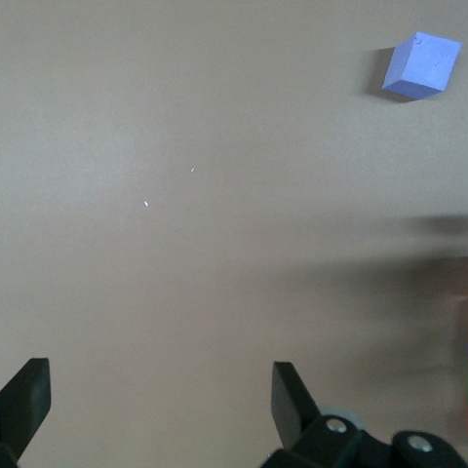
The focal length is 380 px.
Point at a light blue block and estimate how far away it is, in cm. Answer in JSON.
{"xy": [423, 60], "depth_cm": 49.2}
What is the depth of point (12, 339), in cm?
64.5
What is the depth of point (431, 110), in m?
0.556
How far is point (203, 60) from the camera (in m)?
0.562
